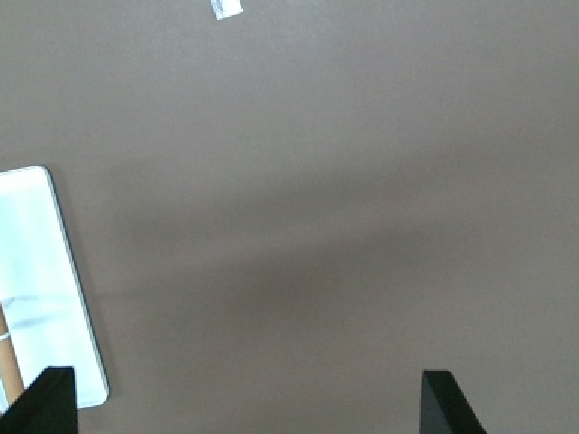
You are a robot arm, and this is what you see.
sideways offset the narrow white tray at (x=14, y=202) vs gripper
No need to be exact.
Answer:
Left by 242 millimeters.
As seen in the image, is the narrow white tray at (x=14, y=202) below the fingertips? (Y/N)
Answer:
N.
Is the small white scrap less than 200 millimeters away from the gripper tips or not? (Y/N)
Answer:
N.
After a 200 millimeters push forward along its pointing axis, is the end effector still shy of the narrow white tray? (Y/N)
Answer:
Y.
